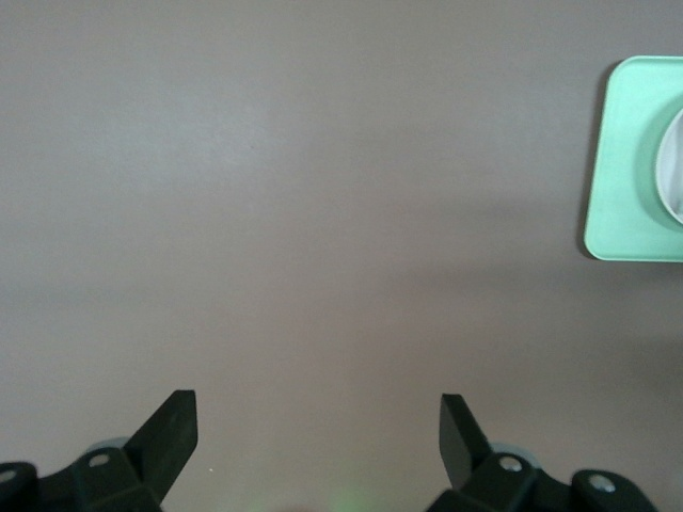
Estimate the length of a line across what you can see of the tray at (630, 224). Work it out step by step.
Actual size: about 27.0 cm
Opposite edges: (633, 57), (633, 260)
Apparent size = 260 - 57 = 203 px
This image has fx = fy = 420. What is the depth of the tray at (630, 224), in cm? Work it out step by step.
Depth = focal length * actual size / apparent size = 420 * 27.0 / 203 = 55.9 cm
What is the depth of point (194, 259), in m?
0.584
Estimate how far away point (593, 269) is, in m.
0.587
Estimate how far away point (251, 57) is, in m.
0.530
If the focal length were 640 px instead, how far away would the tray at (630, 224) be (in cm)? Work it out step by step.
Depth = focal length * actual size / apparent size = 640 * 27.0 / 203 = 85.1 cm
